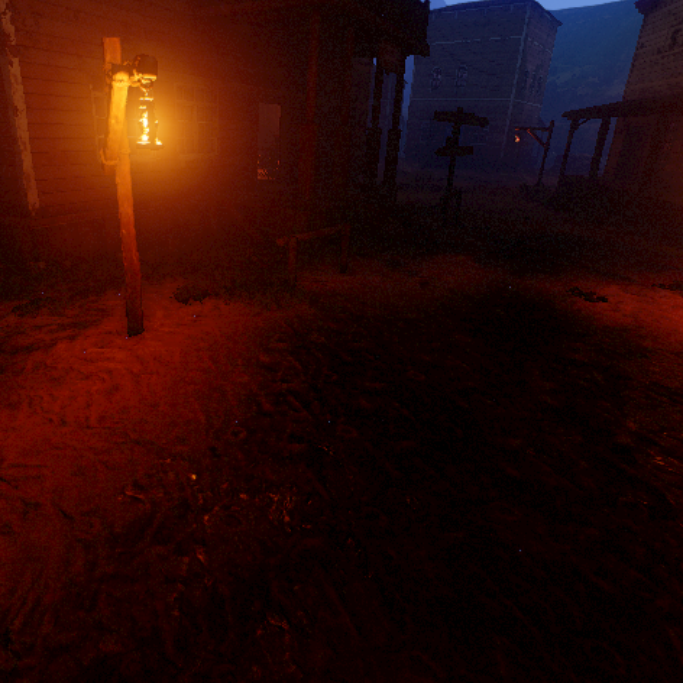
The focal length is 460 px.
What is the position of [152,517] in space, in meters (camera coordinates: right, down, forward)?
(-1.33, 1.21, 3.25)

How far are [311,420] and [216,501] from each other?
126 centimetres

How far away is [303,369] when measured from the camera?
5.30 m

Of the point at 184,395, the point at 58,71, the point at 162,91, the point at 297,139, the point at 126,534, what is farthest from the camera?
the point at 297,139

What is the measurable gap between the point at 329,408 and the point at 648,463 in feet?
9.15

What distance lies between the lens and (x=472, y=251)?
11.2 meters

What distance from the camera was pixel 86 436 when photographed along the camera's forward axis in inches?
154

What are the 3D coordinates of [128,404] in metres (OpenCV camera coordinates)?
(-2.08, 0.60, 4.38)

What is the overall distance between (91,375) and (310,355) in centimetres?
247

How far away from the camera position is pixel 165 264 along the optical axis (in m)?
8.55

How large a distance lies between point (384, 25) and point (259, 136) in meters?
11.6

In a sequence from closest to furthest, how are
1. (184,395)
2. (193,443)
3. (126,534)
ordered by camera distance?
(126,534), (193,443), (184,395)

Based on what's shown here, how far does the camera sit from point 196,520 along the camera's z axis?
3276 mm

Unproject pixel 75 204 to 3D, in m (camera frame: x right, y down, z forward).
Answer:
(-4.65, -2.38, 7.44)

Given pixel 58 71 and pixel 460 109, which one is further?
pixel 460 109

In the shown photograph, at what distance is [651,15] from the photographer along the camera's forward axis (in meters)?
19.0

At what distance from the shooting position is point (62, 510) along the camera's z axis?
3.20 m

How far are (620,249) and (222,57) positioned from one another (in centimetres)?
1084

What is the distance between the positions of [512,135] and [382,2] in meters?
29.7

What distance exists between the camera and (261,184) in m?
12.9

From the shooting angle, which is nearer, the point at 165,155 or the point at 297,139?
the point at 165,155

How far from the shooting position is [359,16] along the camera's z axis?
8.30 metres
